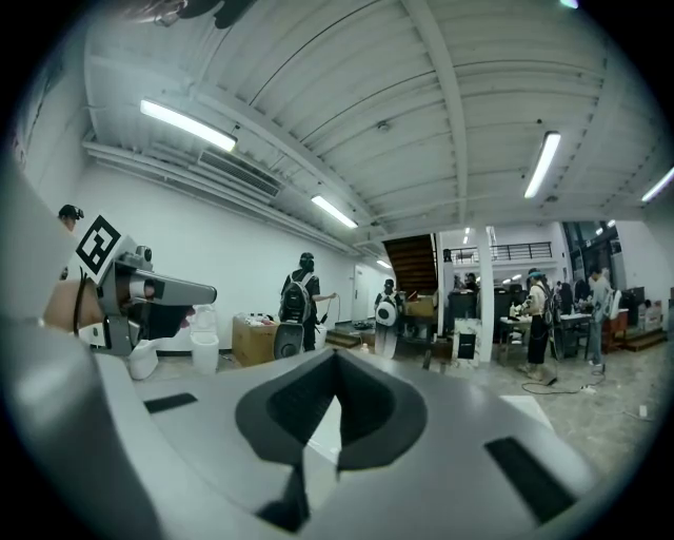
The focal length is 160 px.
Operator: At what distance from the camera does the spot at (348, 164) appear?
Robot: Roughly 81.2 in.
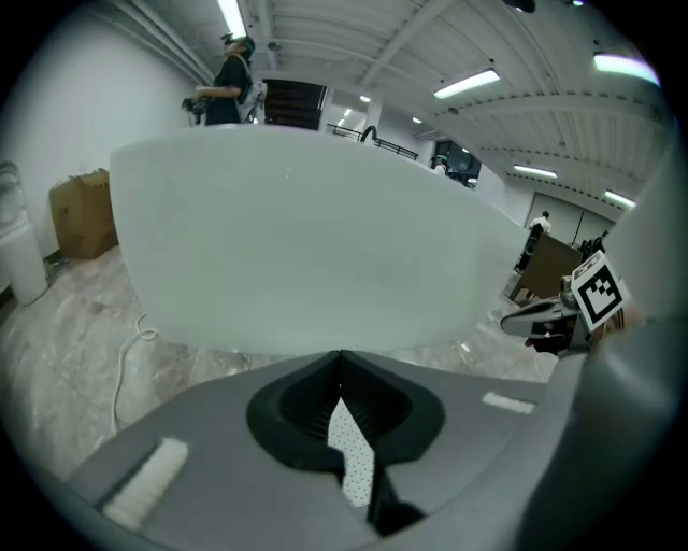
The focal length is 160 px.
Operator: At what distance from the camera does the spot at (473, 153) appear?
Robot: Roughly 140.1 in.
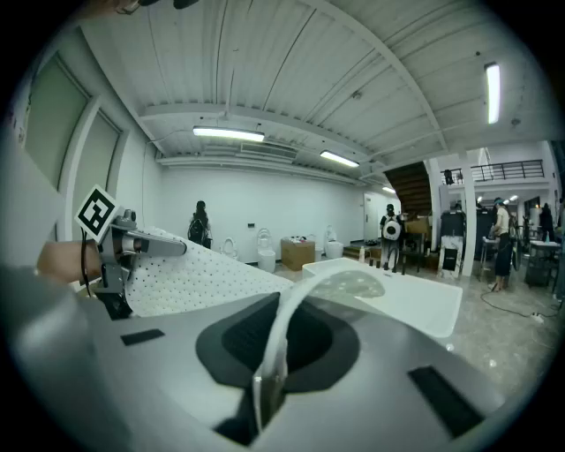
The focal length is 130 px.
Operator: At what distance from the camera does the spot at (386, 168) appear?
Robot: Roughly 132.6 in.
